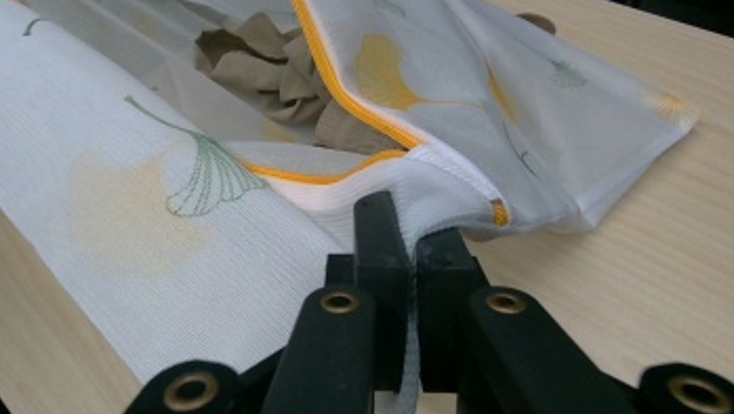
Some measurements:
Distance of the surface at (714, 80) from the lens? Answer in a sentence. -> In this image, the depth of the surface at (714, 80) is roughly 15.7 inches.
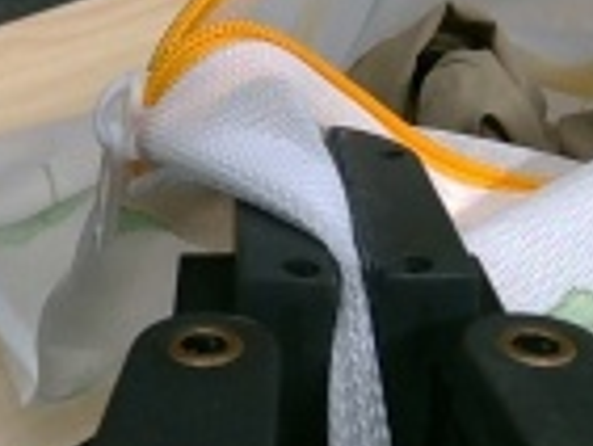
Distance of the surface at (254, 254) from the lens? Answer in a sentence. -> In this image, the depth of the surface at (254, 254) is roughly 3.6 inches.
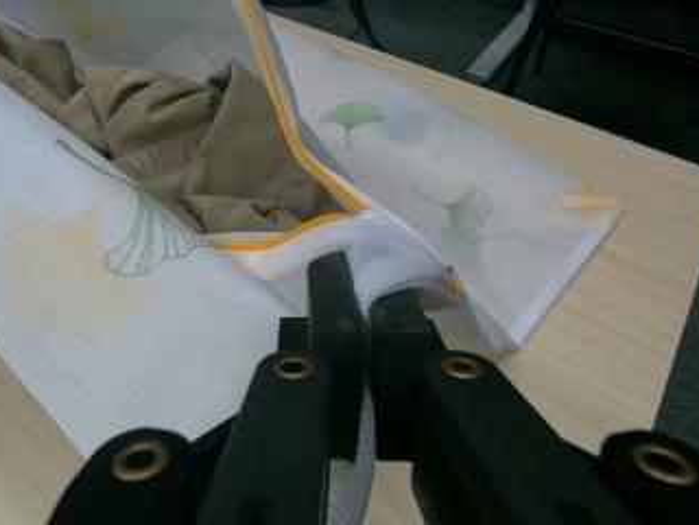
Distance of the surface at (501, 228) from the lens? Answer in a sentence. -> In this image, the depth of the surface at (501, 228) is roughly 14.6 inches.
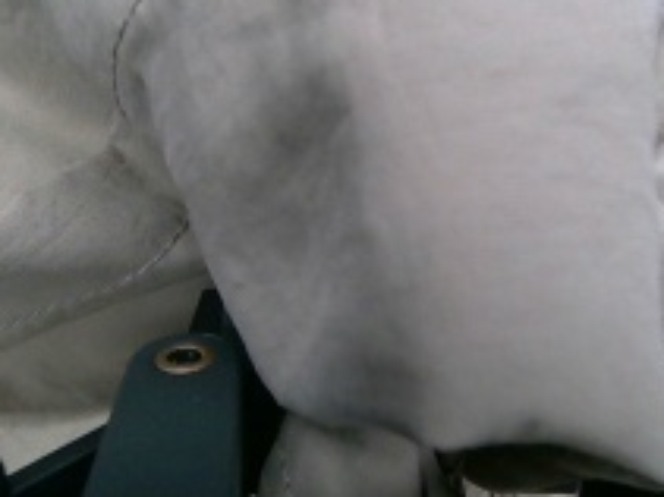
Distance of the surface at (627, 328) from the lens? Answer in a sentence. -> In this image, the depth of the surface at (627, 328) is roughly 2.5 inches.
